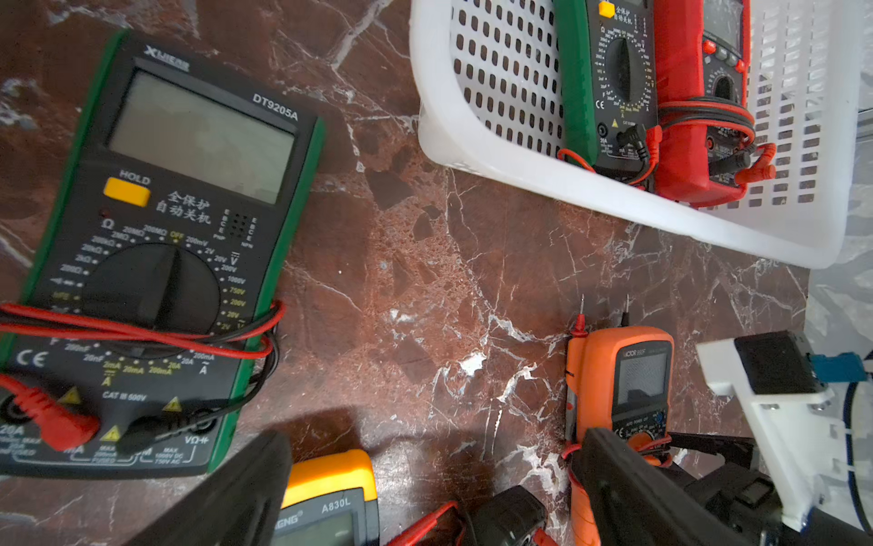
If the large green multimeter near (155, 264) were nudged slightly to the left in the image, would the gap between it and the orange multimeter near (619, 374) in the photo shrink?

no

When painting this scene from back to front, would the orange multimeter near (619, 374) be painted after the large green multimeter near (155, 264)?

no

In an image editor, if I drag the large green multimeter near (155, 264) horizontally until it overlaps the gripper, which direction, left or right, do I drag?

right

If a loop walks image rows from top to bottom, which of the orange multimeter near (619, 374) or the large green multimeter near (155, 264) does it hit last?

the orange multimeter

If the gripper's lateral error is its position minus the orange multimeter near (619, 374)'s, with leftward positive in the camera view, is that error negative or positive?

positive

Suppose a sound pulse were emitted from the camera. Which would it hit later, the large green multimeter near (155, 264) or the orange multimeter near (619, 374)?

the orange multimeter

